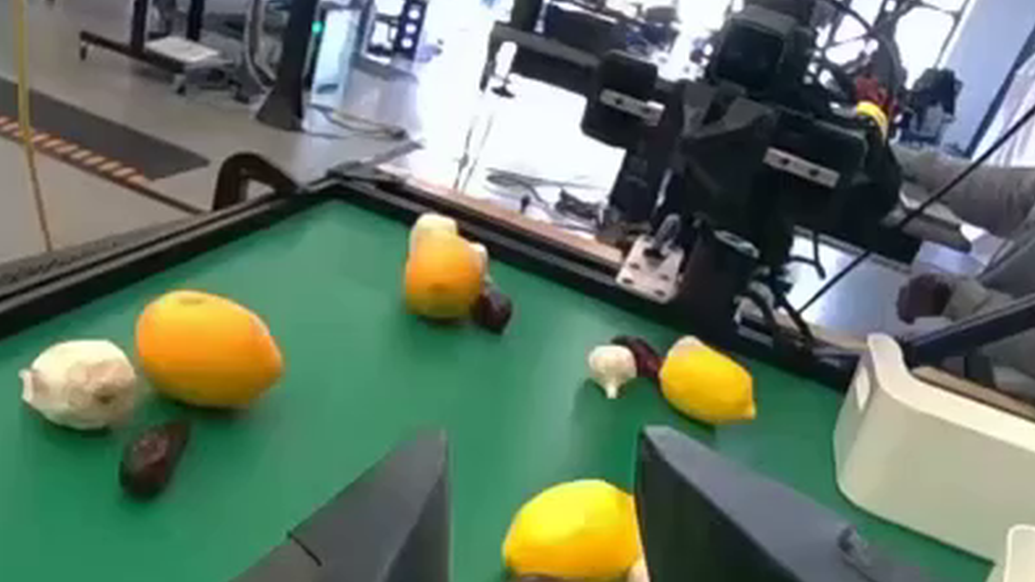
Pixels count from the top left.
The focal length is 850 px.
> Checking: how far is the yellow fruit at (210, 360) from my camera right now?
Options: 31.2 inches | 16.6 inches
16.6 inches
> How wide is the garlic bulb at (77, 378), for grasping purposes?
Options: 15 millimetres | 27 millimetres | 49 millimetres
49 millimetres
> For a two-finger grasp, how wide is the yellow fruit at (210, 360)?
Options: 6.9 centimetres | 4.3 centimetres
6.9 centimetres
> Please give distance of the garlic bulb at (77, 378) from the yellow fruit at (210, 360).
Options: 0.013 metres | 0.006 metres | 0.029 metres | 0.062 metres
0.062 metres
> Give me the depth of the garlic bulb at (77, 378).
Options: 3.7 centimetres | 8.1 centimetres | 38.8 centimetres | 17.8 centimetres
38.8 centimetres
